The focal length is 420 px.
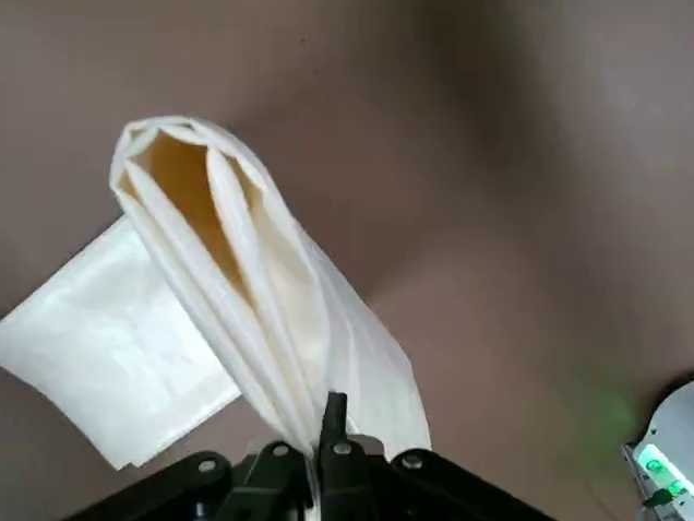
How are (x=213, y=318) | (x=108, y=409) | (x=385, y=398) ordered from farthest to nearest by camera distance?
(x=108, y=409) > (x=385, y=398) > (x=213, y=318)

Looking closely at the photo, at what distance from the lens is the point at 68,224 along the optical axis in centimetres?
46.2

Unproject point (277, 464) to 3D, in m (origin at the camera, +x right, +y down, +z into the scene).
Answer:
(-0.017, 0.050, 0.103)

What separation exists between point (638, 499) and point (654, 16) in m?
0.579

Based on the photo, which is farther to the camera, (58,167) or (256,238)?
(58,167)

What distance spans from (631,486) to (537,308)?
294mm

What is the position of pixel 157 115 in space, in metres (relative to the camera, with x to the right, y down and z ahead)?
(-0.194, -0.149, 0.432)

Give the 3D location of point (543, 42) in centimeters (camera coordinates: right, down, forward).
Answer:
(19.3, -21.4, 41.1)

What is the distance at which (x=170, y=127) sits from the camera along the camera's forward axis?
14.6cm

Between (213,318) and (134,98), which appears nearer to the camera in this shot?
(213,318)

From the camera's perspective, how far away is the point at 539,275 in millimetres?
474

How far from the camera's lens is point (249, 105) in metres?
0.429

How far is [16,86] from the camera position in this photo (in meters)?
0.426

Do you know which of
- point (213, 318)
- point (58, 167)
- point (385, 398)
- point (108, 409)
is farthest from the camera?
point (108, 409)

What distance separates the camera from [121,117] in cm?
43.3

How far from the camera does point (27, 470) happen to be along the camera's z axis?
54.8cm

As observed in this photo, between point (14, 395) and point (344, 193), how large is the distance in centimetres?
47.7

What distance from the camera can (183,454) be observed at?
0.538 meters

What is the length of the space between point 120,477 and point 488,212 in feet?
1.872

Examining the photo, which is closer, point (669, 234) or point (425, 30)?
point (425, 30)

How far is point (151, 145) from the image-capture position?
0.148 meters

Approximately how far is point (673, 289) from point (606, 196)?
142 millimetres

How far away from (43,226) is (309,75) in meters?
0.334
